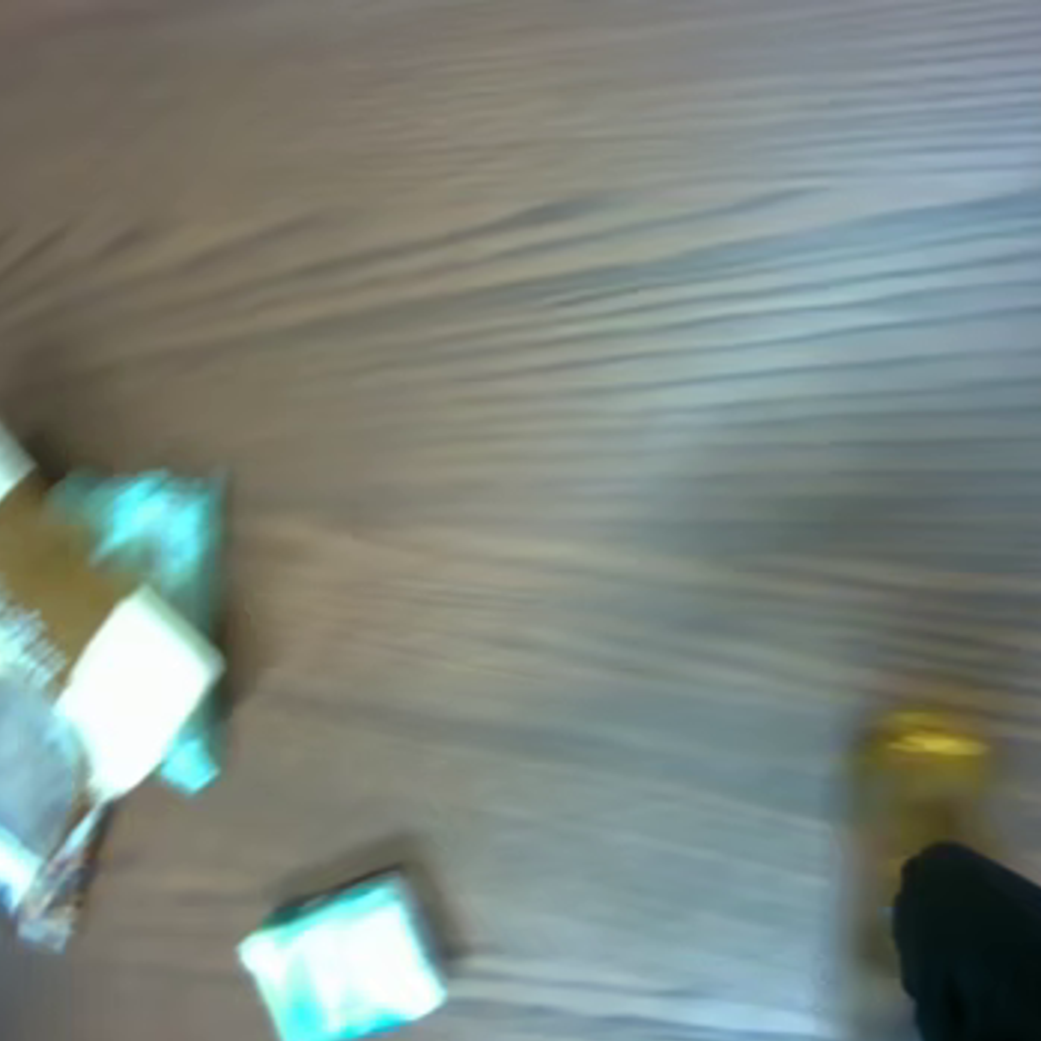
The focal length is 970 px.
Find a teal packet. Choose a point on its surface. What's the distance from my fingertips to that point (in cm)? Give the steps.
Where the fingertips would meet: pixel (437, 887), depth: about 9.5 cm
Teal packet: pixel (338, 955), depth: about 38.2 cm
Ahead = object depth - fingertip depth = 38.2 - 9.5 = 28.7 cm
Right of the fingertips: about -4.0 cm
Down from the fingertips: about 13.3 cm
Straight-line distance = sqrt(ahead^2 + right^2 + down^2) = sqrt(28.7^2 + (-4.0)^2 + 13.3^2) = 31.9 cm
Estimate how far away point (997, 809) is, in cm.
30.7
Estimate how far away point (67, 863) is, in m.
0.447
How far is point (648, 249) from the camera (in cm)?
33.0
